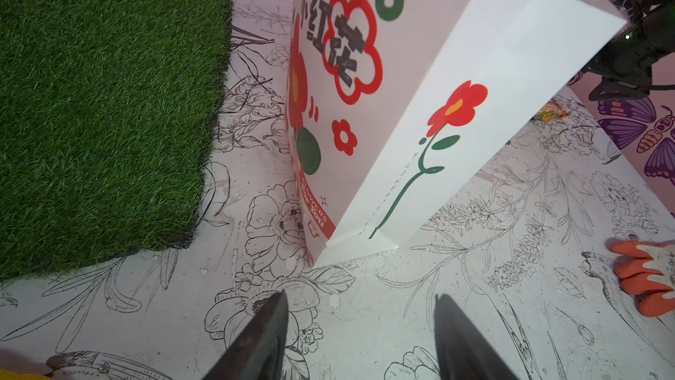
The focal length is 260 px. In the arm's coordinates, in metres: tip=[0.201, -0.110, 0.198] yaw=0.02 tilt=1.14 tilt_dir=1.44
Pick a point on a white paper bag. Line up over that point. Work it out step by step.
White paper bag: pixel (466, 90)
Going straight down, the gripper lands at: (297, 348)
Error right in the image ≈ 0.041 m
Error up in the image ≈ 0.084 m
Image right, in the arm's axes = (cos(yaw), sin(yaw)) = (cos(0.02), sin(0.02)) = (1.000, 0.020)
Image up, in the arm's axes = (-sin(yaw), cos(yaw)) = (-0.020, 1.000)
Move = error right × image right + error up × image up = 0.041 × (1.000, 0.020) + 0.084 × (-0.020, 1.000) = (0.039, 0.085) m
Goal = tip + move = (0.201, -0.110) + (0.039, 0.085) = (0.240, -0.025) m
Length of the move = √(0.039² + 0.085²) = 0.094 m
Lined up before the move (within 0.02 m)? 0.094 ≥ 0.02, so no
